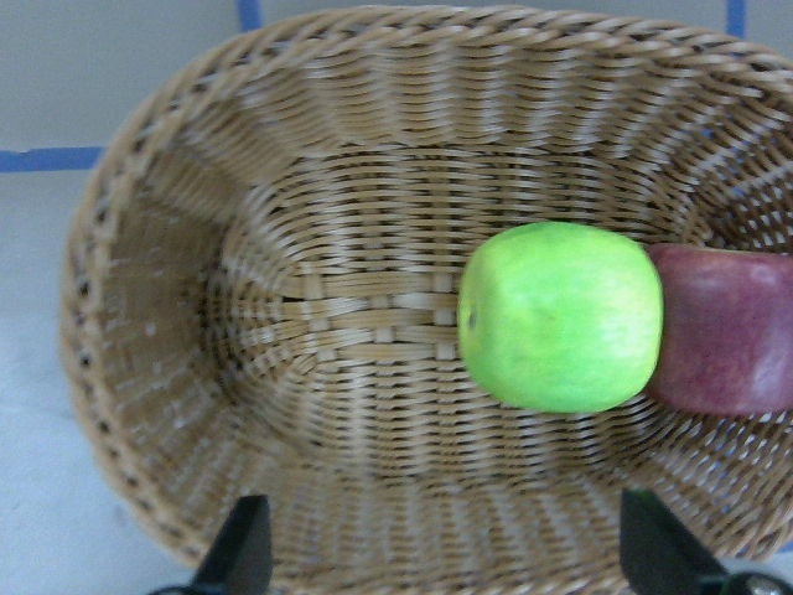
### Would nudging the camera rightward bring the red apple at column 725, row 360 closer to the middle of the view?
Yes.

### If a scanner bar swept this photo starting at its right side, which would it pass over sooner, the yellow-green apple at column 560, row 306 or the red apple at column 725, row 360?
The red apple.

